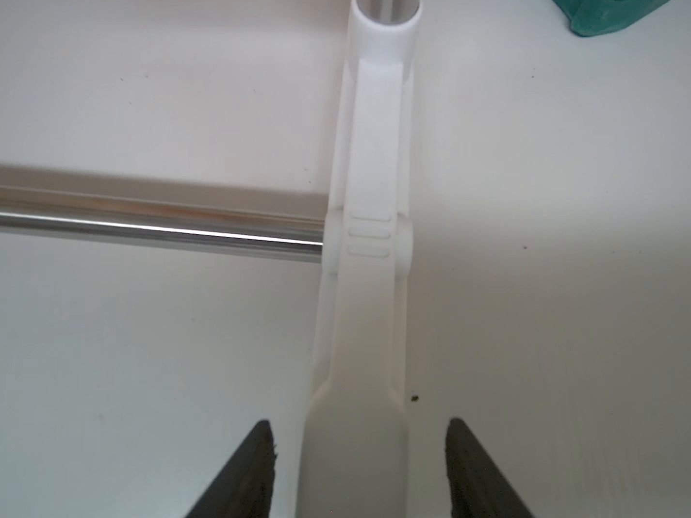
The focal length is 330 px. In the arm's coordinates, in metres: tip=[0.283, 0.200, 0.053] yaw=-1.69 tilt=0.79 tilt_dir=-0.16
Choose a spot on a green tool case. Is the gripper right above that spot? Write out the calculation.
Green tool case: at (602, 0)
Going straight down, the gripper lands at: (358, 440)
Gap right in the image ≈ 0.131 m
Gap up in the image ≈ 0.199 m
Image right, in the arm's axes = (cos(yaw), sin(yaw)) = (cos(-1.69), sin(-1.69)) = (-0.119, -0.993)
Image up, in the arm's axes = (-sin(yaw), cos(yaw)) = (0.993, -0.119)
Move = gap right × image right + gap up × image up = 0.131 × (-0.119, -0.993) + 0.199 × (0.993, -0.119) = (0.182, -0.154) m
Goal = tip + move = (0.283, 0.200) + (0.182, -0.154) = (0.465, 0.046) m
Length of the move = √(0.182² + (-0.154)²) = 0.238 m
Lined up (within 0.02 m)? 0.238 ≥ 0.02, so no
